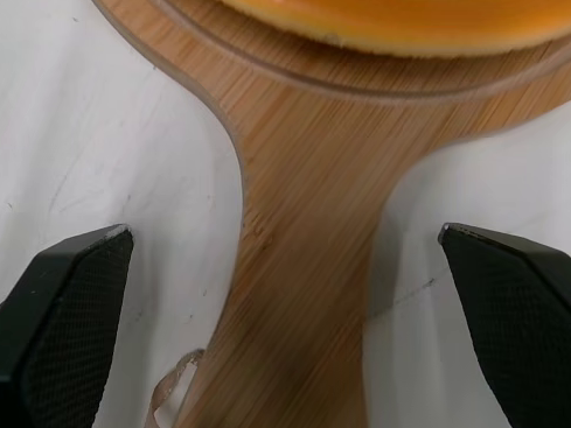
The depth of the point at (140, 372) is 97 millimetres.
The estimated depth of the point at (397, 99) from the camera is 110 millimetres.
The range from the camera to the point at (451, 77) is 112 millimetres.
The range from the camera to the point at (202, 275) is 103 millimetres.
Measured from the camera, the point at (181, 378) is 97 millimetres away.
